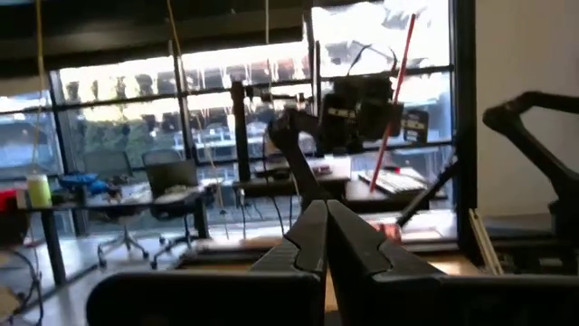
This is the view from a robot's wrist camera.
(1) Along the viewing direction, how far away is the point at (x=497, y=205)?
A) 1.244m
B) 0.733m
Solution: B) 0.733m
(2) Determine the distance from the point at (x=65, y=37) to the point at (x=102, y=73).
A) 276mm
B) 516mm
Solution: B) 516mm
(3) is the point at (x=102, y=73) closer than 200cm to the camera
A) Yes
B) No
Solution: B) No
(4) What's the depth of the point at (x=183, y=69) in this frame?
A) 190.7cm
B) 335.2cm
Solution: B) 335.2cm
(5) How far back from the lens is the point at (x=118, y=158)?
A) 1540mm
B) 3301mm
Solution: B) 3301mm
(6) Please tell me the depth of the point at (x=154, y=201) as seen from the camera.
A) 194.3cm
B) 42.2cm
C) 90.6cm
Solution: A) 194.3cm
